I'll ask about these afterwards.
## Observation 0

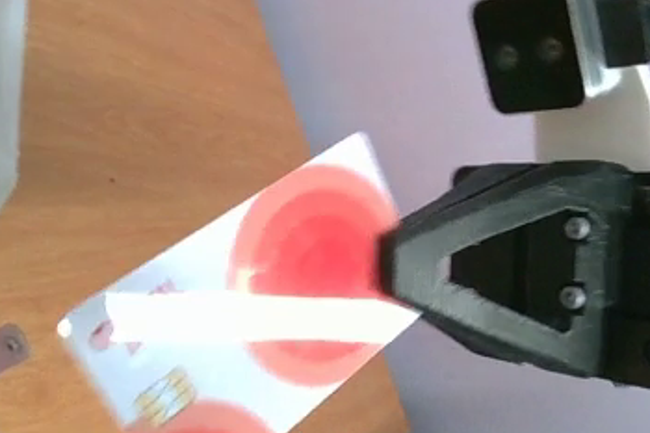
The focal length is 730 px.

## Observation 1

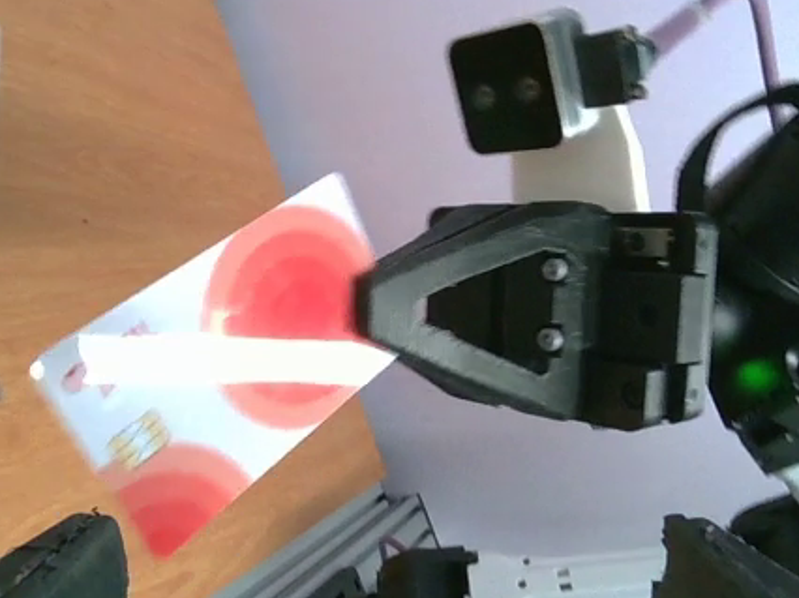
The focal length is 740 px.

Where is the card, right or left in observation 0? left
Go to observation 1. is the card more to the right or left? left
